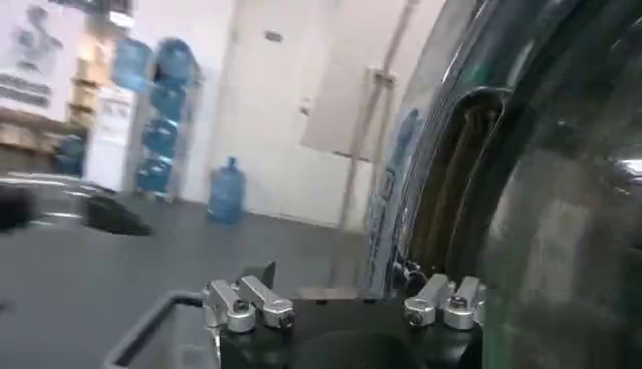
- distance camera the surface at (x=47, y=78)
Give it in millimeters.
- 1541 millimeters.
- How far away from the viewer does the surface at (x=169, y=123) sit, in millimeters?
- 1676 millimeters.
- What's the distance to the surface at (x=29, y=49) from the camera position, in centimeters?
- 150.2 centimeters.
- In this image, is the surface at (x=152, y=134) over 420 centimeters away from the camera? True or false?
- False.
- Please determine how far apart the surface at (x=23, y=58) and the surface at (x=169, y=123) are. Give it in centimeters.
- 65.9 centimeters.
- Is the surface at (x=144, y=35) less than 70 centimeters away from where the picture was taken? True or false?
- False.
